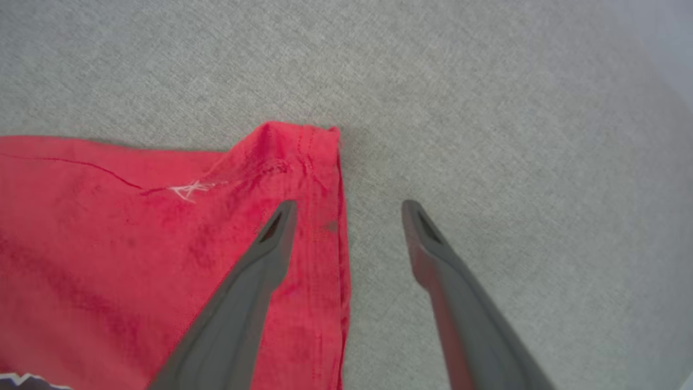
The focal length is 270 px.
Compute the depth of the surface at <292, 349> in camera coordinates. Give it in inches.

Close to 6.1 in.

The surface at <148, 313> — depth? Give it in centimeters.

14.5 cm or so.

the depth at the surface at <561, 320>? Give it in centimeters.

About 17.7 cm from the camera.

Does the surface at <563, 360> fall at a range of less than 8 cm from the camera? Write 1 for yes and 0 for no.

0

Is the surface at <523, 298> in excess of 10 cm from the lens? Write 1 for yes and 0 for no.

1

